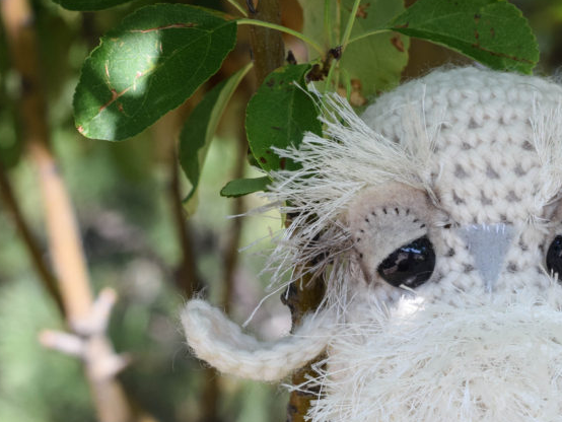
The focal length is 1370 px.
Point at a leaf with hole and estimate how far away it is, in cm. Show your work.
Location: (148, 68)
Opposite edges: (76, 123), (221, 14)
Span in the image = sqrt((221 - 76)^2 + (123 - 14)^2) = 181 px
Real span: about 3.5 cm
Depth = focal length * real span / span in the image = 1370 * 3.5 / 181 = 26.5 cm
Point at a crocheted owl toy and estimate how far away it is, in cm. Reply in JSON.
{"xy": [497, 290], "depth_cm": 26.7}
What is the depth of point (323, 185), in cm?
26.8
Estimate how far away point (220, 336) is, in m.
0.274
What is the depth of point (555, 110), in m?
0.272
